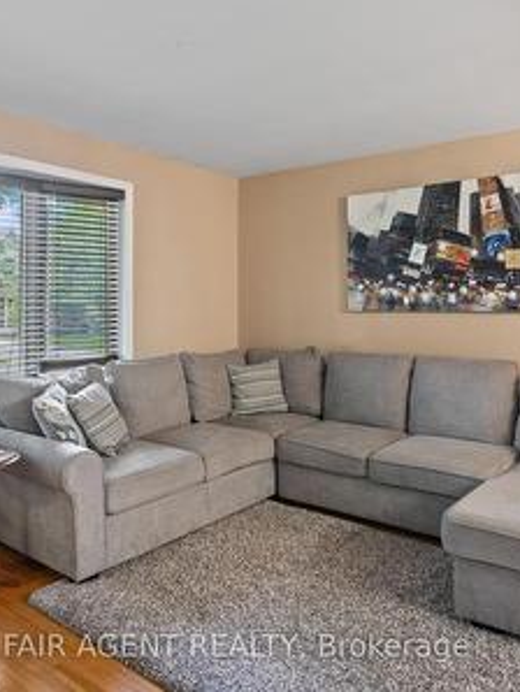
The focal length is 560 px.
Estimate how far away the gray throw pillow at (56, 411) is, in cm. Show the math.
Endpoints: (54, 382), (78, 446)
Physical size ≈ 33.4 cm
Size in pixels = √((78 - 54)² + (446 - 382)²) = 68 px
Distance = focal length · physical size / size in pixels = 560 · 33.4 / 68 = 275.1 cm
